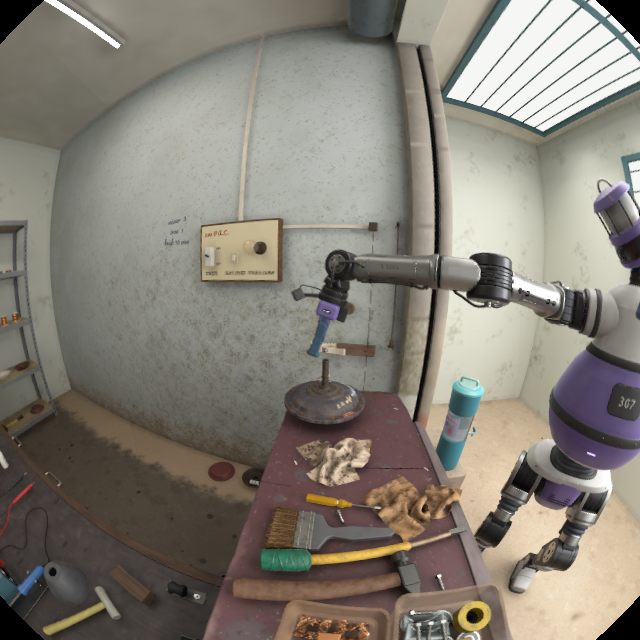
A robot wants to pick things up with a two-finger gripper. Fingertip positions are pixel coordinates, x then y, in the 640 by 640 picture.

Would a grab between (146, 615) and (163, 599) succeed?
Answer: No

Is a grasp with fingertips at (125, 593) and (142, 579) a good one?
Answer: Yes

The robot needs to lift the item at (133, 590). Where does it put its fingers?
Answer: [[127, 595], [141, 578]]

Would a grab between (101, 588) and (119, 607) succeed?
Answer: No

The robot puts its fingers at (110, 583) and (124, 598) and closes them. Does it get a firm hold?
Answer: No

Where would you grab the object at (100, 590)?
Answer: [[81, 607], [94, 624]]

